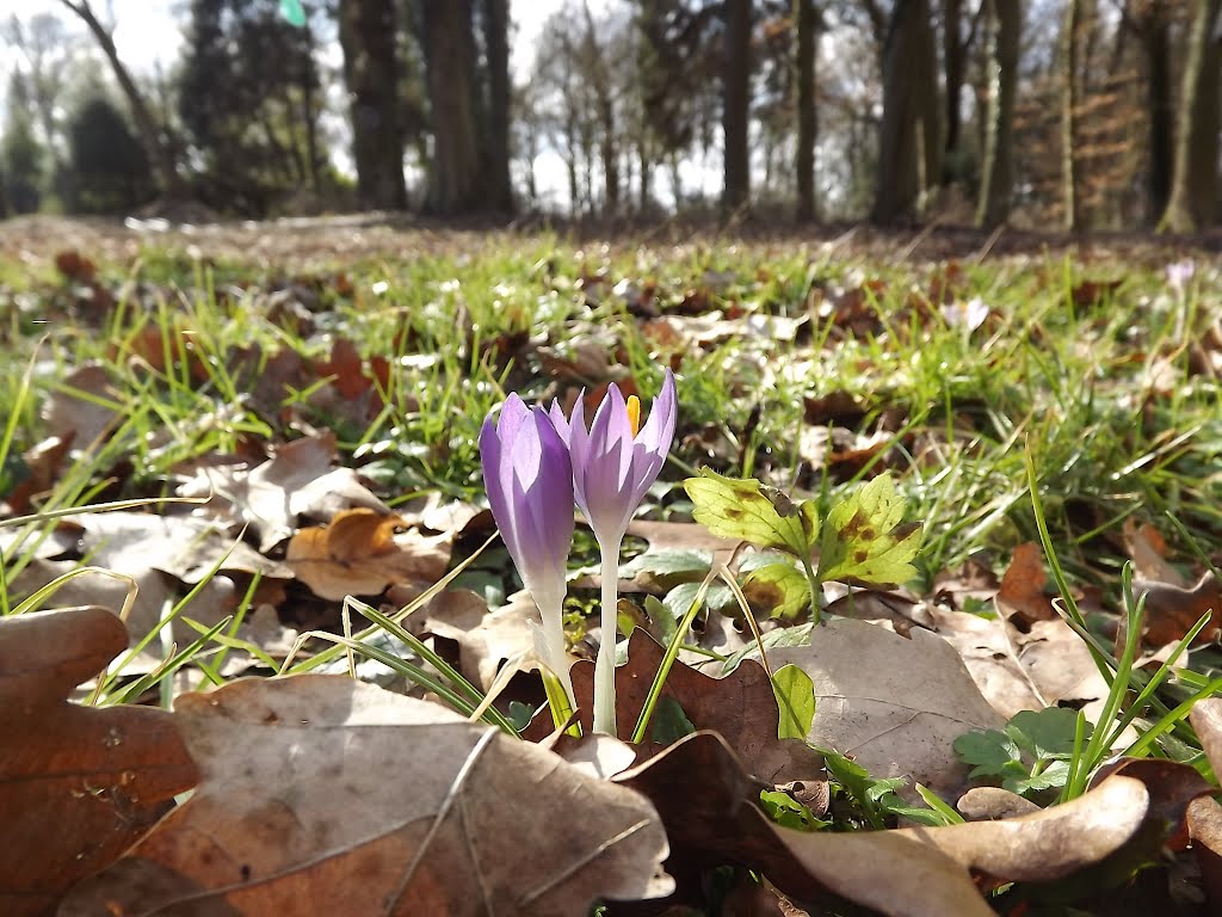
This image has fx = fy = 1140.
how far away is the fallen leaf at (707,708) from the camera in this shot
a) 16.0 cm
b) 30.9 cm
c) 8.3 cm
b
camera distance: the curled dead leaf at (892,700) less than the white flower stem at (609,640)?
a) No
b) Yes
a
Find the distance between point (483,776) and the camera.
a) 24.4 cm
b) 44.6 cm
a
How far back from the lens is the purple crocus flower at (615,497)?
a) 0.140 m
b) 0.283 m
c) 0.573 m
b
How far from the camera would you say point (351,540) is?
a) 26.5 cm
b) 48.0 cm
b
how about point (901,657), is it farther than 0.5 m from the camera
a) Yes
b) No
b
